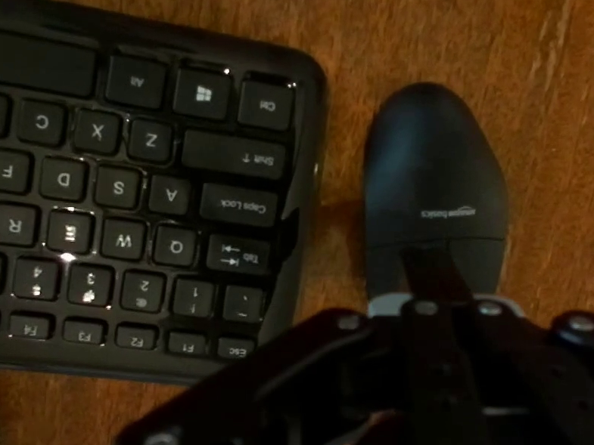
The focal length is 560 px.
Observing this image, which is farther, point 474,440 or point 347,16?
point 347,16

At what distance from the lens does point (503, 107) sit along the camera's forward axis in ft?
0.780

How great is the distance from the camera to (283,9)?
0.222m

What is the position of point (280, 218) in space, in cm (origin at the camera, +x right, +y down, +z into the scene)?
(-0.6, -0.1, 21.8)

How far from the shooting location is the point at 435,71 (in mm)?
233

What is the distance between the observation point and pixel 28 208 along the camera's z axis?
8.03 inches

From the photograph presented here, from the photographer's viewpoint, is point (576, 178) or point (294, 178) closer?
point (294, 178)

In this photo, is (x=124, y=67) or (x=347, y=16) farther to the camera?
(x=347, y=16)

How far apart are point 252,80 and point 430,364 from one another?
0.468 feet

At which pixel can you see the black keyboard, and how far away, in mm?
(53, 179), 204 mm

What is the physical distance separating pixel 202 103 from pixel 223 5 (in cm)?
4.3

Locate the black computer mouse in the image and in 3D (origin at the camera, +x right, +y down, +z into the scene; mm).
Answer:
[434, 164], at (54, -23, 215)

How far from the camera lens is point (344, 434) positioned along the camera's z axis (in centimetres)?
11.9

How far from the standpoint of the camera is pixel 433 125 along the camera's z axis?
21.9 centimetres

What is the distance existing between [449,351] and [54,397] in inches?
7.72

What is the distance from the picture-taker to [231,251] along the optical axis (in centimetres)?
21.5

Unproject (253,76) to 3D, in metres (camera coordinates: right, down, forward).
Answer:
(-0.016, -0.055, 0.211)

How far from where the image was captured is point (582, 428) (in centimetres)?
8.1

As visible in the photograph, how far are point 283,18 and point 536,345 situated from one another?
0.166m
